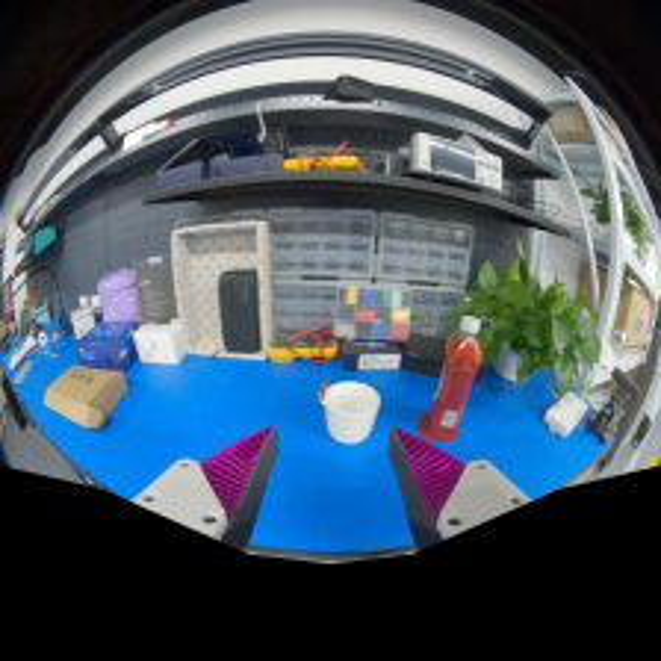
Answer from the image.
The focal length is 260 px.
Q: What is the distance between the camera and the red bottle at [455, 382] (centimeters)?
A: 37.1 centimeters.
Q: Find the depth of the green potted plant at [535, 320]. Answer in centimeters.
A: 42.4 centimeters.
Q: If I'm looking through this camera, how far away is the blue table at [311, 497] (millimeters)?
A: 308 millimeters.
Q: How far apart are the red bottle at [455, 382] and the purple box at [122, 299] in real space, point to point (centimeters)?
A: 90.9 centimeters.
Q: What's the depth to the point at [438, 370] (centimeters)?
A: 59.2 centimeters.
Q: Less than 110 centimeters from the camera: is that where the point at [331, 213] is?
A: Yes.
